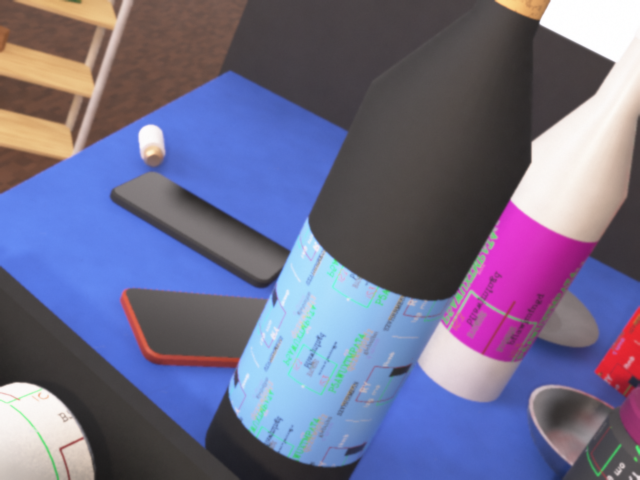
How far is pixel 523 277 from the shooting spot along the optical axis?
66.7cm

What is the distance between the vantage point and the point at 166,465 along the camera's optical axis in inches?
17.00

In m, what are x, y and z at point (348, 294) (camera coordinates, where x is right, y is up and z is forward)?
(0.014, -0.027, 0.465)

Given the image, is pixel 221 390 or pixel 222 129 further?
pixel 222 129

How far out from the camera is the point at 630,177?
1050 millimetres

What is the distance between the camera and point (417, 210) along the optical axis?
1.445 feet

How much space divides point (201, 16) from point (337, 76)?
243.4cm

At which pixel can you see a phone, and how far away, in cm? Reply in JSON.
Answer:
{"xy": [203, 228], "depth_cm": 75.3}

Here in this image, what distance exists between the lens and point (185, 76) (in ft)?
9.272

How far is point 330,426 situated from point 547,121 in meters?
0.648

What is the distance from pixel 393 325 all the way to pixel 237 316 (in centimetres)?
21.7

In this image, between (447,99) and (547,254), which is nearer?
(447,99)

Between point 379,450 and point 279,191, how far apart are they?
13.44 inches

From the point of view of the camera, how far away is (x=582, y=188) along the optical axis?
0.634m

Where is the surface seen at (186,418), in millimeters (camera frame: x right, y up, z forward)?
(-80, -106, 564)

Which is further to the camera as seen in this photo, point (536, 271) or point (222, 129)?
point (222, 129)

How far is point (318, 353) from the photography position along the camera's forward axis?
481mm

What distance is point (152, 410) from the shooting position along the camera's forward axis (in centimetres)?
44.1
